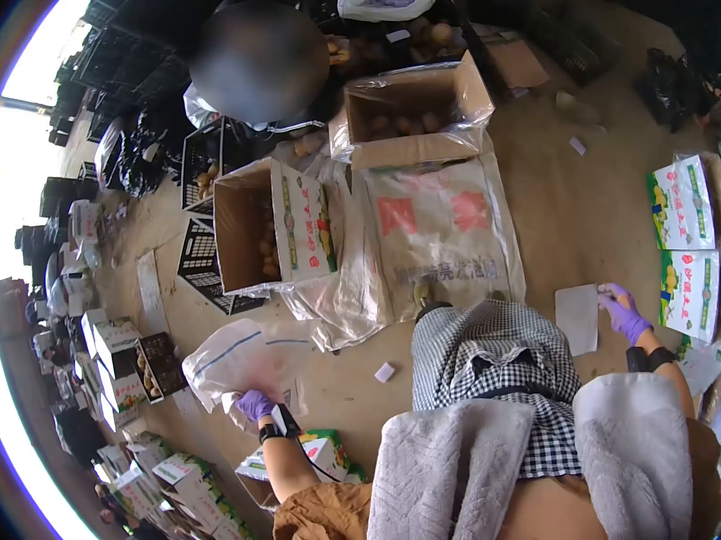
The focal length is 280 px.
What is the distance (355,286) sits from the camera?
1250 millimetres

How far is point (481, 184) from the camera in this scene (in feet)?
3.524

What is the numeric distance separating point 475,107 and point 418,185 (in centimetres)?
45.3

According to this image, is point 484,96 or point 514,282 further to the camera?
point 514,282

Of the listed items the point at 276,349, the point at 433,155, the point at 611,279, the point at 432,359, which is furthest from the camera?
the point at 611,279

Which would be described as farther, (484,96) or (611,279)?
(611,279)

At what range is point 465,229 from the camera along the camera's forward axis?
1124 mm

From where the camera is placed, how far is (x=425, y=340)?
0.621 m

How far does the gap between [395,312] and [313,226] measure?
0.517m

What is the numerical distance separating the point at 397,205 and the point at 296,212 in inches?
18.12

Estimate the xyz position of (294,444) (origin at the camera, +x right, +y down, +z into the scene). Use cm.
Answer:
(-11.9, 29.5, 39.4)

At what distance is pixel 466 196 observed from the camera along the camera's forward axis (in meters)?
1.096

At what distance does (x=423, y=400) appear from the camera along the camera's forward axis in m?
0.457

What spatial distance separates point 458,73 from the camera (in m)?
0.788

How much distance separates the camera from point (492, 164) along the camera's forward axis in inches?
41.15

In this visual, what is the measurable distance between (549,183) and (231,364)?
4.463 ft

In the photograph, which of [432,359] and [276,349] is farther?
[276,349]

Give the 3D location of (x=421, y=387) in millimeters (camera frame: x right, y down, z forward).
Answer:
(113, 227, 491)

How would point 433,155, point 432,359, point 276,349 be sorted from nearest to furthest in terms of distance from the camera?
point 432,359, point 276,349, point 433,155

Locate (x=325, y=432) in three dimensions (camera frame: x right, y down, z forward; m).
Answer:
(-0.210, 0.880, 1.317)

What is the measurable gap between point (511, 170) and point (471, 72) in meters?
0.534

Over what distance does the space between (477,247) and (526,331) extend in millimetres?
655

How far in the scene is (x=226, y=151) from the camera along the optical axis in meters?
1.155
